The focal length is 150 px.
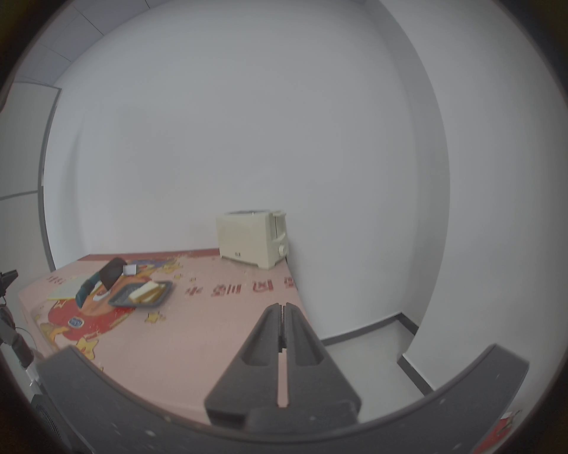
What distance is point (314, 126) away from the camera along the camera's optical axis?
61.4 cm

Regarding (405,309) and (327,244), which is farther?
(405,309)

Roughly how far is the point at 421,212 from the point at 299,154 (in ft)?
2.758

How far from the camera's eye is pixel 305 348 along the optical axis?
5.6 cm

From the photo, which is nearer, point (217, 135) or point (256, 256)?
point (256, 256)

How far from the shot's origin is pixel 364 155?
66.6 cm

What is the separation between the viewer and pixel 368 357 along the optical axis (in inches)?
28.49

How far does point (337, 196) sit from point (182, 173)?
27.90 inches

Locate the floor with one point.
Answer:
(366,348)

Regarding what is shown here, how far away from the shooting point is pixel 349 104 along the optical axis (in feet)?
1.999

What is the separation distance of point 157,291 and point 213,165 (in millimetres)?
515

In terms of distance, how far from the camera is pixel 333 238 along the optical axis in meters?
0.716

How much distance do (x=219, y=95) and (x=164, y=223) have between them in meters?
0.639

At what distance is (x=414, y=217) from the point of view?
2.525 ft

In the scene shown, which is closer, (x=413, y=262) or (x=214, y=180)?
(x=214, y=180)

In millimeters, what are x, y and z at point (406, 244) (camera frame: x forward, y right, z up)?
(797, 776, -109)

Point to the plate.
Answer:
(118, 299)

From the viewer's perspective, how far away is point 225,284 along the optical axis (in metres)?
0.354

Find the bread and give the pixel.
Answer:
(144, 290)

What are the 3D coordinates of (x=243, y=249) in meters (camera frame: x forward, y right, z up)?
(0.460, -0.123, -0.067)
